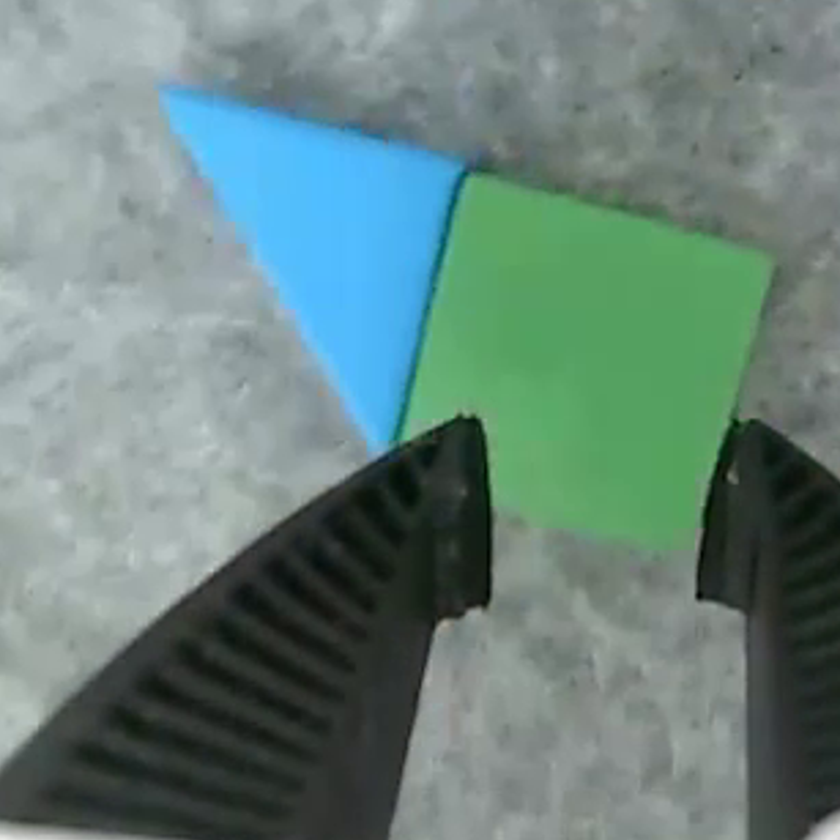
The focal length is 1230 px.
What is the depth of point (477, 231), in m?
0.136
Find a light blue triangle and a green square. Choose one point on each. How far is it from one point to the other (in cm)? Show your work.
Light blue triangle: at (340, 212), depth ~ 13.6 cm
Green square: at (592, 326), depth ~ 13.7 cm
Gap across the image ~ 3.1 cm
Depth gap = 13.7 - 13.6 = 0.1 cm
Straight-line distance = sqrt(gap across the image**2 + depth gap**2) = sqrt(3.1**2 + 0.1**2) = 3.1 cm
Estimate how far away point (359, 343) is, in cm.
13.7
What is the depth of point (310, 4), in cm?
14.2
